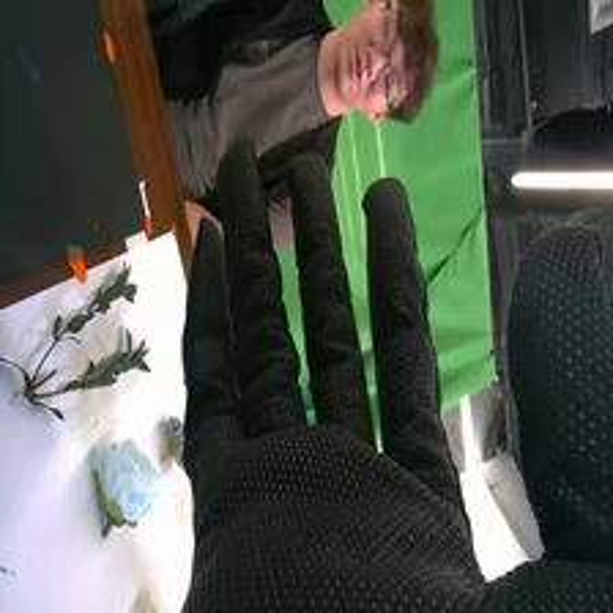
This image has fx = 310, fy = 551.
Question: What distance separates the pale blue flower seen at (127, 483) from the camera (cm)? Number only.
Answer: 22.3

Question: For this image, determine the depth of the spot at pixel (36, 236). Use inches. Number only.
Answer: 8.3

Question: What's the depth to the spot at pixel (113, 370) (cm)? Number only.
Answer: 26.5

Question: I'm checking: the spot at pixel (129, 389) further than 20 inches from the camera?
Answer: no

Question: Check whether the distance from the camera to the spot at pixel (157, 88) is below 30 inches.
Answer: yes

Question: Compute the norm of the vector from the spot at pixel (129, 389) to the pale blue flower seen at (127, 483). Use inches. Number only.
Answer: 3.0

